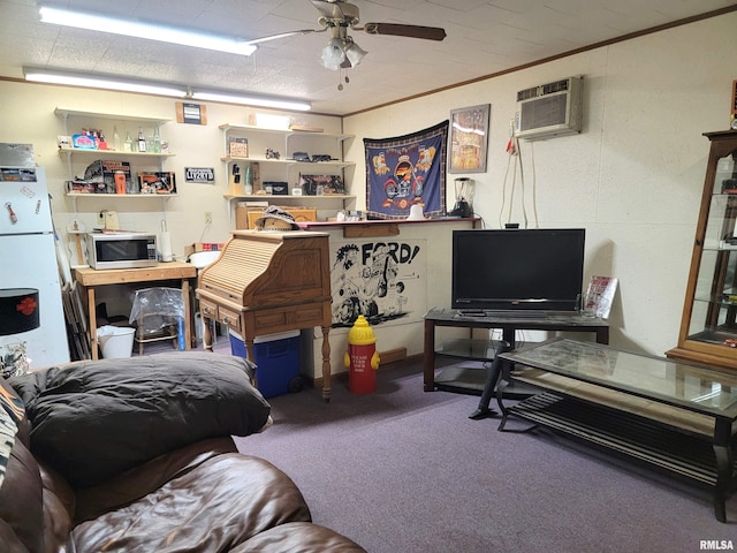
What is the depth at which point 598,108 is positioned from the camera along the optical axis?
133 inches

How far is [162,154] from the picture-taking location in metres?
4.63

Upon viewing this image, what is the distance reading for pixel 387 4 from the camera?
105 inches

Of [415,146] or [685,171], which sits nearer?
[685,171]

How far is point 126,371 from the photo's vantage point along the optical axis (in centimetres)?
166

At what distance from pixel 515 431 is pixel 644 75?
251 centimetres

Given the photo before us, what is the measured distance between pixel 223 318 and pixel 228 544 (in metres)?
2.06

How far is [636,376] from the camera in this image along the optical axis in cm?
241

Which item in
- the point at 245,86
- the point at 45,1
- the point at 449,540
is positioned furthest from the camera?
the point at 245,86

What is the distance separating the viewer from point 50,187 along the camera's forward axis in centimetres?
429

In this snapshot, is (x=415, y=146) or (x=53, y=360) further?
(x=415, y=146)

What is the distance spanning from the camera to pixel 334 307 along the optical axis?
354 cm

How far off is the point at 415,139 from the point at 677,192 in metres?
2.60

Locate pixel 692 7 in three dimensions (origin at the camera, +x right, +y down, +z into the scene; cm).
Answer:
(189, -157, 270)

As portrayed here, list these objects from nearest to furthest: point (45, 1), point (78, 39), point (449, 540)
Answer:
point (449, 540), point (45, 1), point (78, 39)

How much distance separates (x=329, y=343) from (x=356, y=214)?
7.98 ft

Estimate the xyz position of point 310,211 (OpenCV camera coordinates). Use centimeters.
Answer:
(-71, -79, 561)

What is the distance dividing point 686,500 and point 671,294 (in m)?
1.47

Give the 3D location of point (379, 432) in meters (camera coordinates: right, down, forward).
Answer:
(0.07, 0.94, 2.79)

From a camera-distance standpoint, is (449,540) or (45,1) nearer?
(449,540)

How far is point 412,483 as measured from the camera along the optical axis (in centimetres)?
226

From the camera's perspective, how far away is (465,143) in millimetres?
4375

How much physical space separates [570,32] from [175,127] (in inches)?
150
